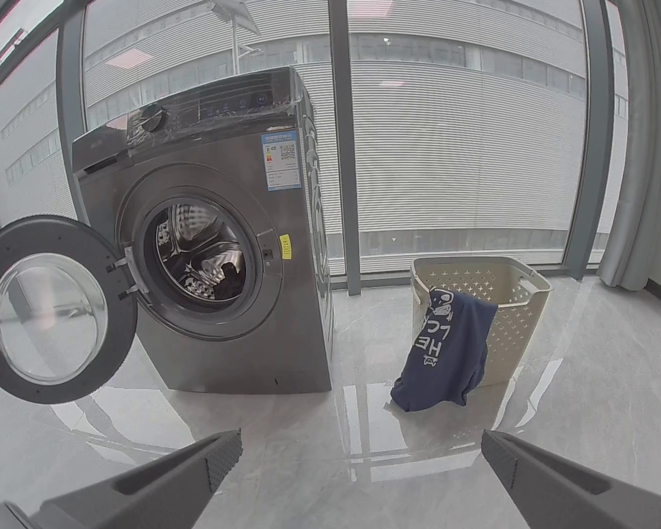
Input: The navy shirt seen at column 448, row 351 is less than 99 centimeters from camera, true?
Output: yes
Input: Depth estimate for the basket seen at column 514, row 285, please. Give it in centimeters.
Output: 73 centimeters
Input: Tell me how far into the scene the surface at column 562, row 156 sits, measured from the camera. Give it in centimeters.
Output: 114 centimeters
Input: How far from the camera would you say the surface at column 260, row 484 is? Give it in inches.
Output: 19 inches
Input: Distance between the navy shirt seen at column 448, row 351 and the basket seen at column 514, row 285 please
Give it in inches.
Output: 16 inches
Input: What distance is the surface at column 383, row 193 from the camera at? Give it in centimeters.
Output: 128 centimeters
